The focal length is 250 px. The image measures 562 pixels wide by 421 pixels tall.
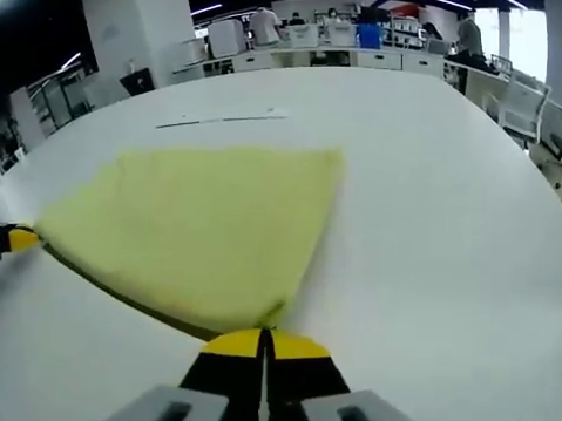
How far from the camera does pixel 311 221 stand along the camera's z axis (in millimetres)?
192

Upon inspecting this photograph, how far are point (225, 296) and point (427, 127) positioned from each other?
38.1 cm

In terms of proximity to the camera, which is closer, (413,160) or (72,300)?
(72,300)

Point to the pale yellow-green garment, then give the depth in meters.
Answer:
[201,228], 0.193 meters

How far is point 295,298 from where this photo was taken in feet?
0.478

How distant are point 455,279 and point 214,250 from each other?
0.175 metres

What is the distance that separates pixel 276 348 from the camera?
0.088 m

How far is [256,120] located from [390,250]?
32.0 cm

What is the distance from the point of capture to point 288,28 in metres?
1.775

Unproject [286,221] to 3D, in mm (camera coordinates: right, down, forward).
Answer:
(5, 8, 193)

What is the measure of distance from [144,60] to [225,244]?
9.653ft

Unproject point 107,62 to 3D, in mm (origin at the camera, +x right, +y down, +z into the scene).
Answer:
(-2118, -1895, 2109)

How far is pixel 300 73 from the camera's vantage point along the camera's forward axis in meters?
0.743

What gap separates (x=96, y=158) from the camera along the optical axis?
1.348 feet

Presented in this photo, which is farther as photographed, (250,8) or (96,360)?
(250,8)

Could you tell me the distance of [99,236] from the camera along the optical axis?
0.651ft

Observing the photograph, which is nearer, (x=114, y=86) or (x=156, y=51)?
(x=156, y=51)

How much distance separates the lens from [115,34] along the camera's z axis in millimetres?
1860
